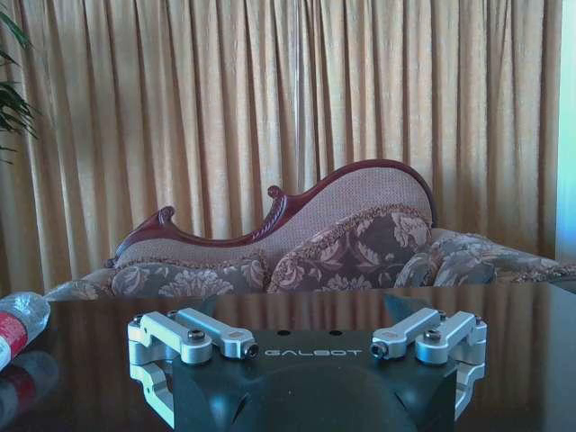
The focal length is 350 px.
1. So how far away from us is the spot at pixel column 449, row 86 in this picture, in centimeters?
around 227.0 cm
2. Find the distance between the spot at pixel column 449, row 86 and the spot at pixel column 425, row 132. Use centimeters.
around 33.1 cm
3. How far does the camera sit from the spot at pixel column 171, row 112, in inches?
around 90.0 in
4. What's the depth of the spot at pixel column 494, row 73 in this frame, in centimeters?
around 226.4 cm
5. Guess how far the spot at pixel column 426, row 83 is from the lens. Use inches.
around 89.2 in
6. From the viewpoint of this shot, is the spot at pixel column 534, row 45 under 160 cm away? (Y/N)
N
